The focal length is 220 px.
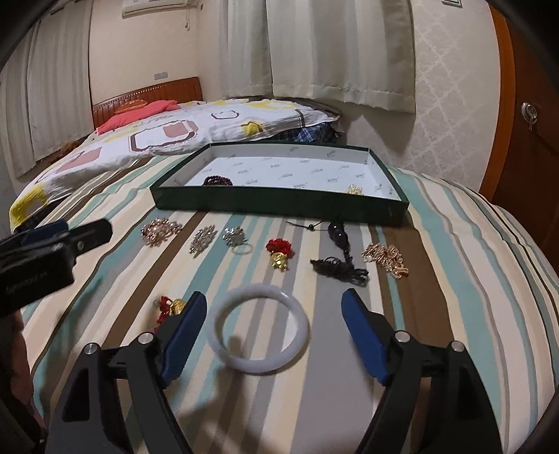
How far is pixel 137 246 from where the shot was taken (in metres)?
0.206

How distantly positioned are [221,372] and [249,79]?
56.96 inches

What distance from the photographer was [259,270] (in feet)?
0.594

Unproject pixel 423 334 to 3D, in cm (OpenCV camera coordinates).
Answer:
(11.5, 7.2, 12.1)

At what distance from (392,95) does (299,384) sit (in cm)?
84.9

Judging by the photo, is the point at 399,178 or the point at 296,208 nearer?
the point at 296,208

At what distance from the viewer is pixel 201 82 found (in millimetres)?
2022

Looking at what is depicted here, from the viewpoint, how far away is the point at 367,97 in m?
0.657

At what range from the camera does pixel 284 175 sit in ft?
1.086

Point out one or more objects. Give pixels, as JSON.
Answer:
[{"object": "white bangle", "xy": [260, 328]}]

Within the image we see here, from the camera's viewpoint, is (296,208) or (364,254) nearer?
(364,254)

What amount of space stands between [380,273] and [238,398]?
0.498 feet

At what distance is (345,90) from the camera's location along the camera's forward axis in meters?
0.736

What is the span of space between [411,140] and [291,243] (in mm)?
789

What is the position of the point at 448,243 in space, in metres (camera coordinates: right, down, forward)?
(0.217, 0.005, 0.199)

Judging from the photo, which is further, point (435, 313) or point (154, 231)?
point (154, 231)

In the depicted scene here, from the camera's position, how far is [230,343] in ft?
0.427

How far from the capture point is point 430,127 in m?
0.550
